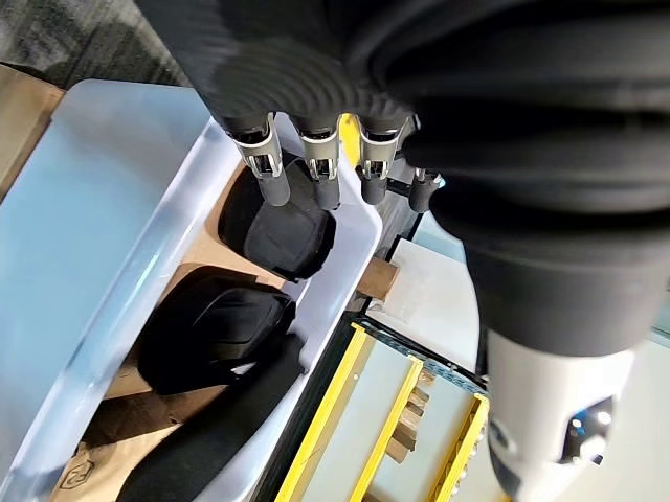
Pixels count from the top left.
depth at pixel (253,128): 114 millimetres.
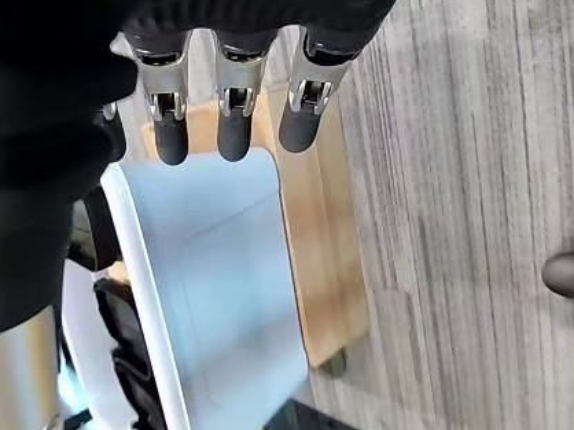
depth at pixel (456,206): 647 millimetres.
